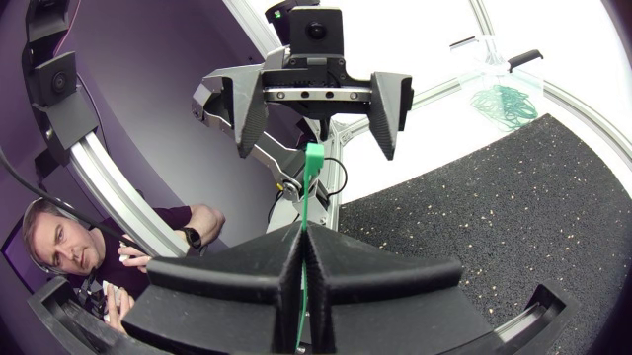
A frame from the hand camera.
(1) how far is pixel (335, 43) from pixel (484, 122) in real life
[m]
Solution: 0.50 m.
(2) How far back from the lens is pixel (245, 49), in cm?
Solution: 251 cm.
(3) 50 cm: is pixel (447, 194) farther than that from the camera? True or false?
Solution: False.
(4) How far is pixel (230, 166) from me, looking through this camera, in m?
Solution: 1.86 m.
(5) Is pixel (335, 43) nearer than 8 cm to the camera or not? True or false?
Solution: False.
